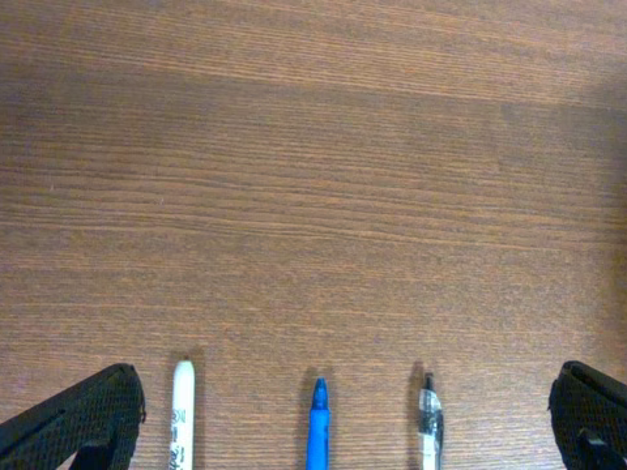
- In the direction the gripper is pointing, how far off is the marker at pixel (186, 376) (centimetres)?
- 10.3 cm
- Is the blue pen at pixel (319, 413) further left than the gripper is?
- yes
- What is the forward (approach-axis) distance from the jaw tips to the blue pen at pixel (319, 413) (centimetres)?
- 9.4 cm
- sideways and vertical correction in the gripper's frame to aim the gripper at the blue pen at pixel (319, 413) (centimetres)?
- left 1.9 cm, down 11.7 cm
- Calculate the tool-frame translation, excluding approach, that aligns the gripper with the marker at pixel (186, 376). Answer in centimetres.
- left 9.2 cm, down 9.9 cm
